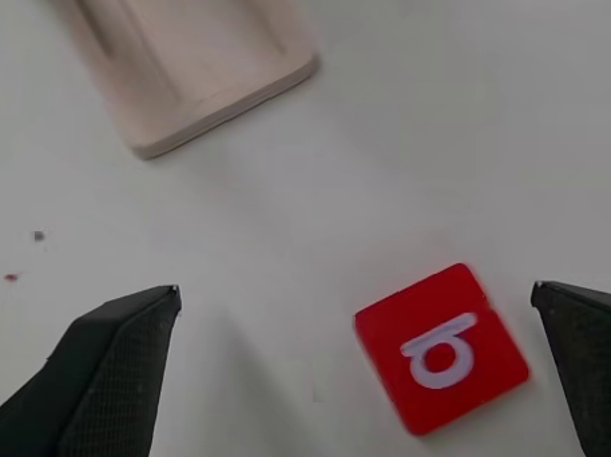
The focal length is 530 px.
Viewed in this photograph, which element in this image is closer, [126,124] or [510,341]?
[510,341]

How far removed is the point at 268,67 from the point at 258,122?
17mm

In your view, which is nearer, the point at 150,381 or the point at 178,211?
the point at 150,381

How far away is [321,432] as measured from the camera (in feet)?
0.41

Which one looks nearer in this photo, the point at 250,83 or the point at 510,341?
the point at 510,341

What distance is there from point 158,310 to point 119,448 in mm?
24

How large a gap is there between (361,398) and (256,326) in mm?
32

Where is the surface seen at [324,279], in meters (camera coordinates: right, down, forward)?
(0.005, 0.013, 0.136)

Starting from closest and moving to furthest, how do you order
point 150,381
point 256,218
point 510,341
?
point 150,381 → point 510,341 → point 256,218

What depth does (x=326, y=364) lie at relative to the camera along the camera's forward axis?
12.9cm

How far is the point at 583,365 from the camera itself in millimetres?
85

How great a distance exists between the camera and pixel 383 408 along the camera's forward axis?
125 millimetres

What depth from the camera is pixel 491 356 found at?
0.379 feet

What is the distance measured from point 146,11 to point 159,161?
0.05 m

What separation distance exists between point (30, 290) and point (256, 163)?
7.0cm

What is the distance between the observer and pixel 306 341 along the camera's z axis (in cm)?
13.1

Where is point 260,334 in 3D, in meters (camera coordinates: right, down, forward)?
(-0.011, 0.027, 0.132)

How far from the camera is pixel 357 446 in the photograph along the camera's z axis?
0.12m

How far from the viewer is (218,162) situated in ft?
0.49

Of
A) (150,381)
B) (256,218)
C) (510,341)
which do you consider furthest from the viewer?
(256,218)

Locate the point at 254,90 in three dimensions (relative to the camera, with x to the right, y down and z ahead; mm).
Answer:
(-15, -40, 155)

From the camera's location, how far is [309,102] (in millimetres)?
156

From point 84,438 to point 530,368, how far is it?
0.10 metres
